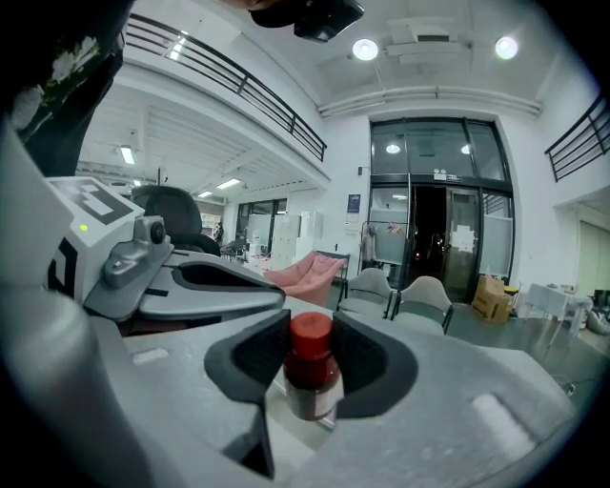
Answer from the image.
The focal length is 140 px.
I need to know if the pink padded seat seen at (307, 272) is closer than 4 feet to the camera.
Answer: No.
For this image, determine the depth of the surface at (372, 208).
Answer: 10.9 feet.
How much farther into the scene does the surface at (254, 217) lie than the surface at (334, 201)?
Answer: 5.9 feet.
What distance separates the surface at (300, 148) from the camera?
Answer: 8.1 feet.
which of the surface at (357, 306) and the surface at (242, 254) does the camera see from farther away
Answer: The surface at (242, 254).
